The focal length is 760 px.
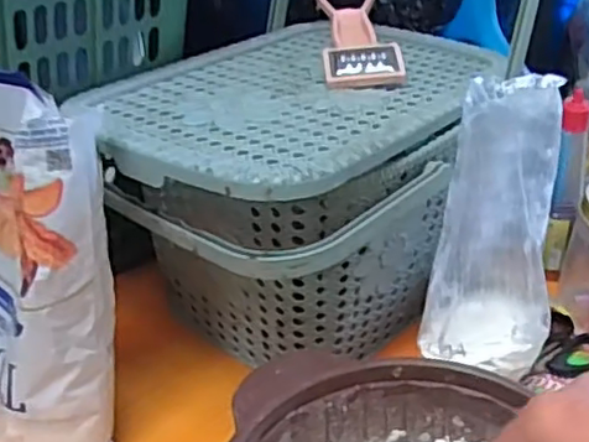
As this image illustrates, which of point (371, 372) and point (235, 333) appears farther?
point (235, 333)

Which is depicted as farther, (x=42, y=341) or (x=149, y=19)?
(x=149, y=19)

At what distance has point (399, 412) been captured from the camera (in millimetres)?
467

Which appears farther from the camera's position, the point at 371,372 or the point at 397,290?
the point at 397,290

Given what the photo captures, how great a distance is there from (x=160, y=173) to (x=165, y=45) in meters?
0.195

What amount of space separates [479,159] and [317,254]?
0.386 ft

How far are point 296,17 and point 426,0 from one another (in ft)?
0.406

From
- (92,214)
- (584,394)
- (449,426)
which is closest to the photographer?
(584,394)

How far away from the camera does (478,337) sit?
0.499 metres

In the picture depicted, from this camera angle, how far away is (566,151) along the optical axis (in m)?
0.612

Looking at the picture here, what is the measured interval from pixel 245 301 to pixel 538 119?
9.23 inches

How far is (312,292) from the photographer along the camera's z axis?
50.3cm

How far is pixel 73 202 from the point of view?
16.12 inches

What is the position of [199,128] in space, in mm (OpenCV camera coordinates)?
(-59, -59, 492)

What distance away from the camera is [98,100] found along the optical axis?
1.765 feet

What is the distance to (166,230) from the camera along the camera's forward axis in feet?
1.576

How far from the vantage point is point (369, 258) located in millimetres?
512

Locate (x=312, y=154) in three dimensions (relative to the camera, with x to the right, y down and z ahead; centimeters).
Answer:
(1.1, -4.0, 45.3)

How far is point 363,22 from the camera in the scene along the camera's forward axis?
63.9 cm

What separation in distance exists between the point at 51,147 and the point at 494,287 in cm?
27.7

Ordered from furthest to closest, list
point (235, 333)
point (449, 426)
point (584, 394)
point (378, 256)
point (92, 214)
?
point (235, 333) → point (378, 256) → point (449, 426) → point (92, 214) → point (584, 394)

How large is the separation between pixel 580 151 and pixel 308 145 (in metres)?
0.282

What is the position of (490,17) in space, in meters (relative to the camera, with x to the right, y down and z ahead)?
(0.178, -0.185, 0.677)
